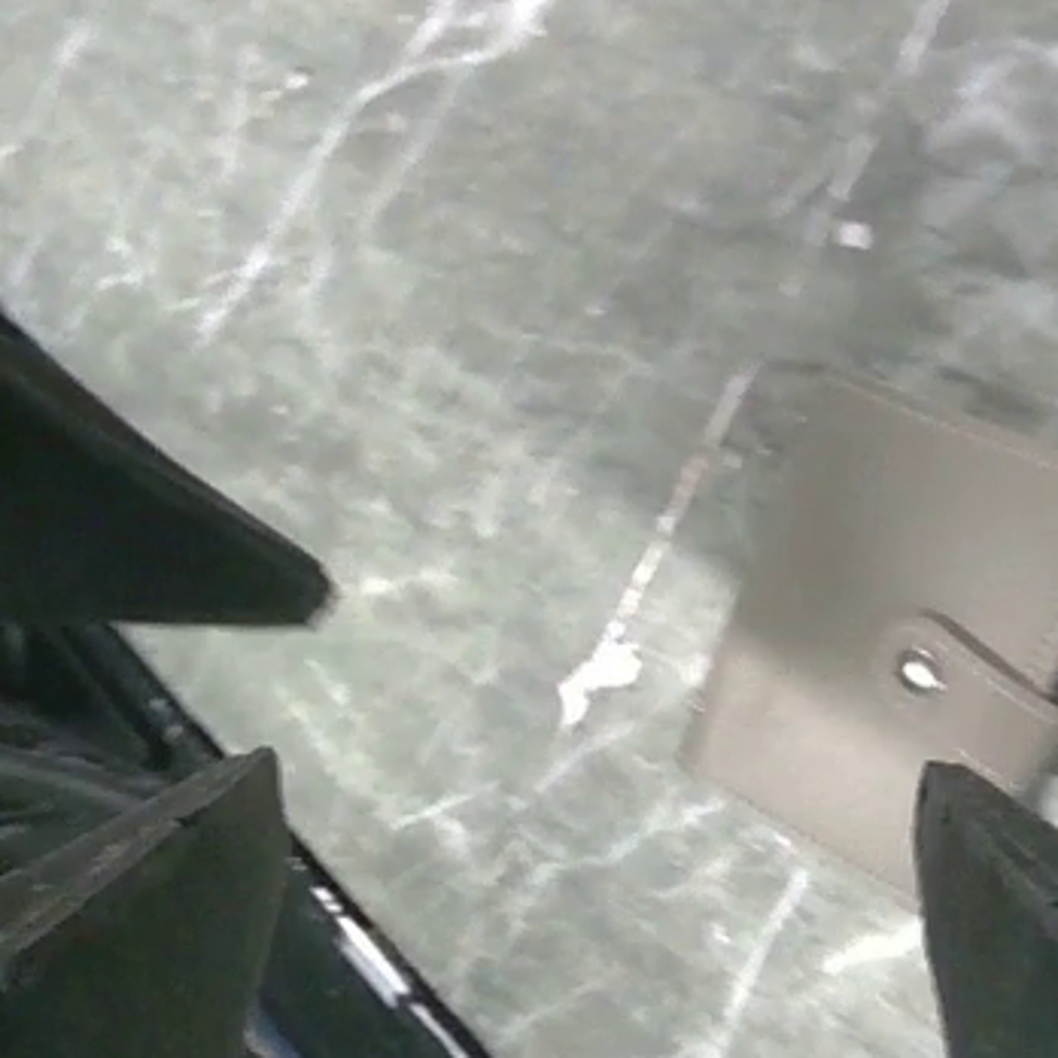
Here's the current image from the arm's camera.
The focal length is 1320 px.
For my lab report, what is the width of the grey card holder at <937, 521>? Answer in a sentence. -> I'd estimate 7.5 cm.
